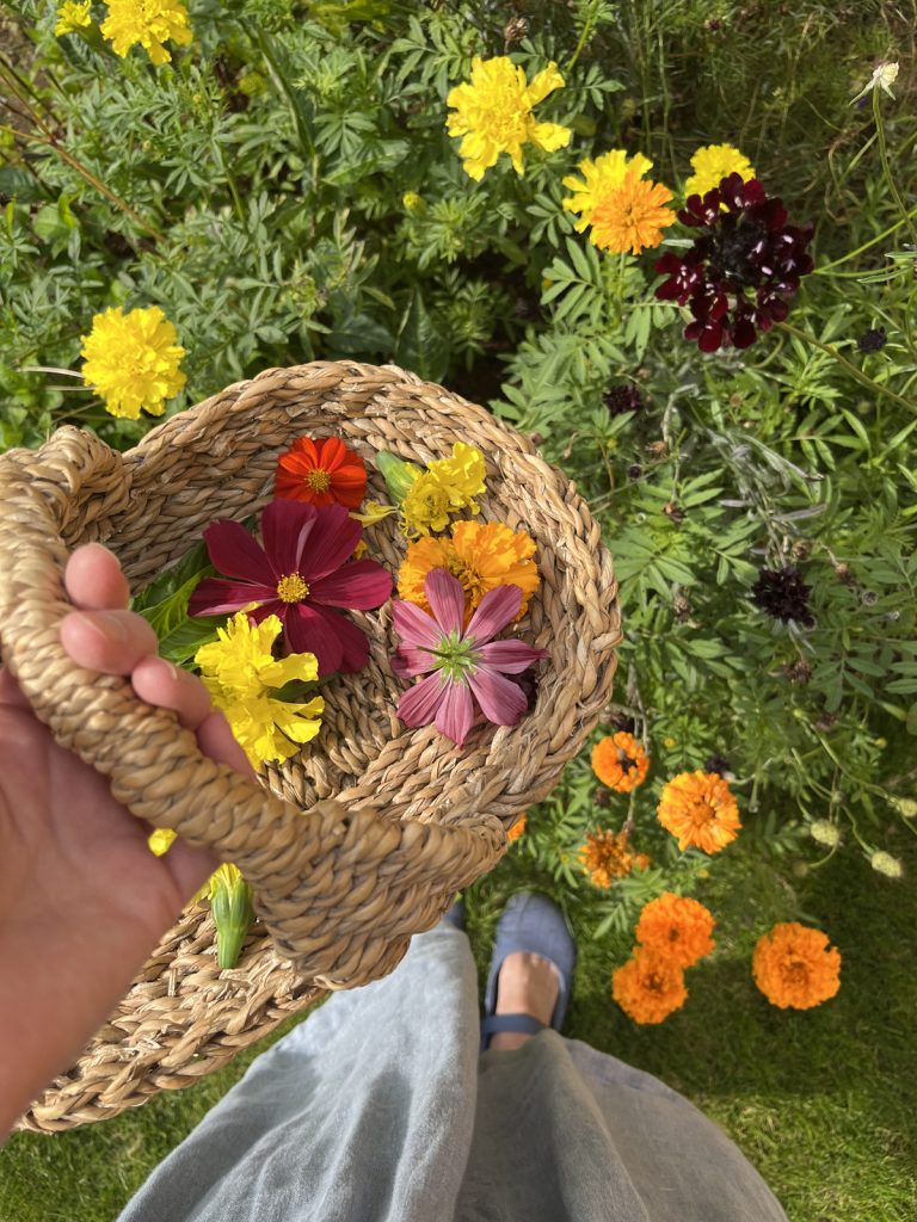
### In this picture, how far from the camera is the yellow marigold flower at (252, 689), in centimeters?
About 47.4 centimeters

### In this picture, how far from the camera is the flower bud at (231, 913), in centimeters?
About 47.0 centimeters

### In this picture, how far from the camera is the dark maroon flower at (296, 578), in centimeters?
About 52.0 centimeters

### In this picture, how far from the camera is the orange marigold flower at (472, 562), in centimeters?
About 49.8 centimeters

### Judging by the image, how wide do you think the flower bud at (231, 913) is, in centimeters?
About 1.6 centimeters

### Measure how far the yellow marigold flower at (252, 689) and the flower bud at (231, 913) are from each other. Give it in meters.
About 0.084 meters

